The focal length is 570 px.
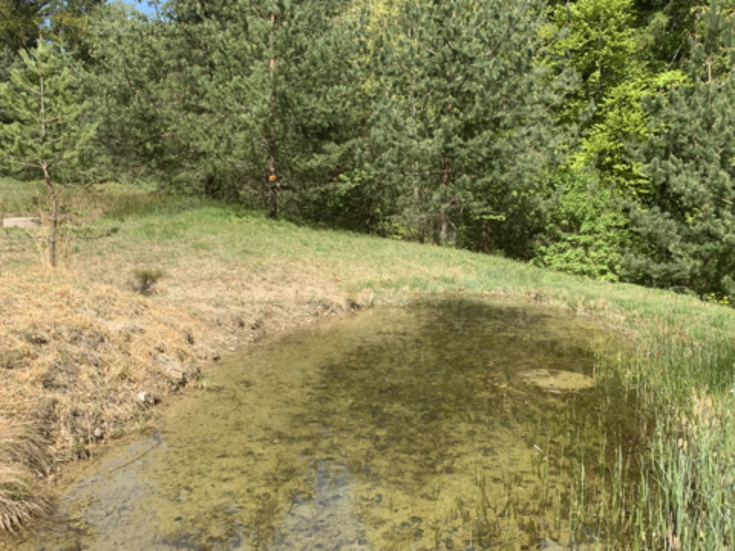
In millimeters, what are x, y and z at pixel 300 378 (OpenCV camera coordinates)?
(-962, 1522, 8546)

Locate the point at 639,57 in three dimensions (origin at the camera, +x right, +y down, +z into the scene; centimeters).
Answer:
(1329, -1067, 2693)

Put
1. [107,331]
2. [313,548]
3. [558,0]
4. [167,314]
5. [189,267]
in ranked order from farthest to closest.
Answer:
[558,0]
[189,267]
[167,314]
[107,331]
[313,548]

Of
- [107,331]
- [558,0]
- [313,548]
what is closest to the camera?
[313,548]

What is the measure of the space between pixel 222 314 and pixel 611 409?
7190mm

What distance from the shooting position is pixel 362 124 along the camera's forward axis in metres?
26.1

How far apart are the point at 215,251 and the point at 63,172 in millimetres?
4581

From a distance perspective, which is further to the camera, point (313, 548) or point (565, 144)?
point (565, 144)

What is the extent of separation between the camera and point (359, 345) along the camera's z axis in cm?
1039

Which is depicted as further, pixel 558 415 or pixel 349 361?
pixel 349 361

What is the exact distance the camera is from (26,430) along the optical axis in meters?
5.90

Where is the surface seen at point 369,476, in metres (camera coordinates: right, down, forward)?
(0.03, 1.96, 5.58)

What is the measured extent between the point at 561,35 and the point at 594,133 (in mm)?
5867

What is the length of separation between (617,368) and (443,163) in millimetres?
14904

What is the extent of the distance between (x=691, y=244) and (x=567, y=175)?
769cm

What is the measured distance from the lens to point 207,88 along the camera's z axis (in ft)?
72.4

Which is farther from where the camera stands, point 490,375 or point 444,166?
point 444,166

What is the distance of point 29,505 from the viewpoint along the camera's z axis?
5052 millimetres

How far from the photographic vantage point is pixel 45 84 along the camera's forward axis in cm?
1156

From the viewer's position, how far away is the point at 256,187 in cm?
2569

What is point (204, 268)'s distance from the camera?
1430 centimetres

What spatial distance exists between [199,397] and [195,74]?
19.1 m

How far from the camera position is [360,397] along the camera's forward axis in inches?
307
